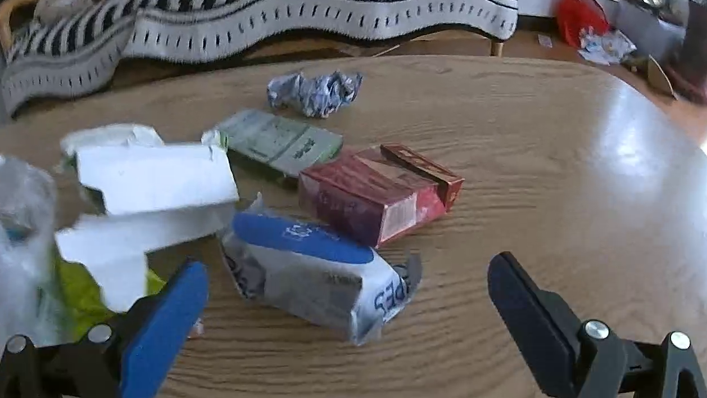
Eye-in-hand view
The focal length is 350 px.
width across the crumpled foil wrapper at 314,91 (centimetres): 3.6
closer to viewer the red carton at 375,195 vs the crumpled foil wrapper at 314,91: red carton
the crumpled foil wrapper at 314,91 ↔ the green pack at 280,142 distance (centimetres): 5.6
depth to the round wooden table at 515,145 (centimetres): 27.3
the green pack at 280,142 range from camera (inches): 10.2
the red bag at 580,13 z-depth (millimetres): 1561
